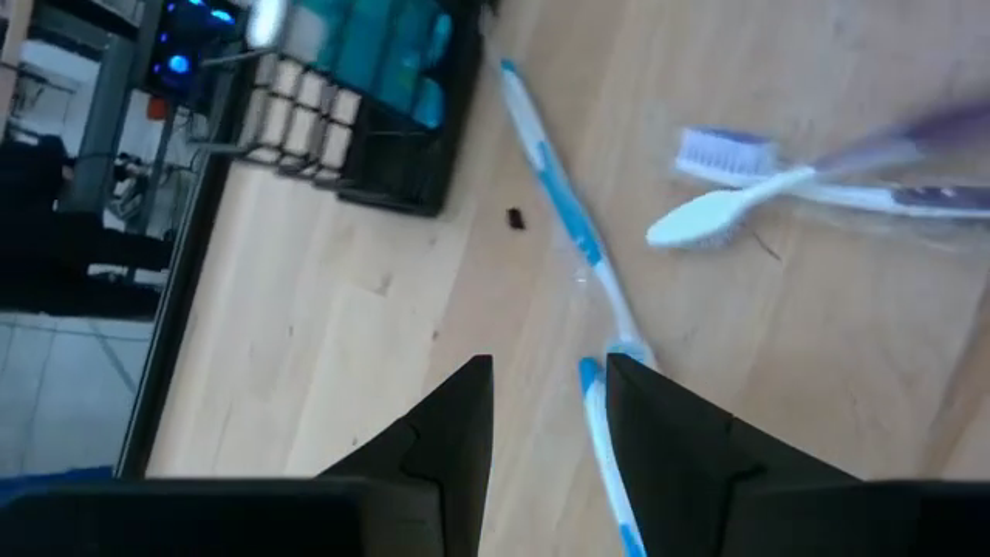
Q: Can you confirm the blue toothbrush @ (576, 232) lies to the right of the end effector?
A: yes
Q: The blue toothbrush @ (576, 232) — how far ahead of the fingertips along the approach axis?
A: 11 cm
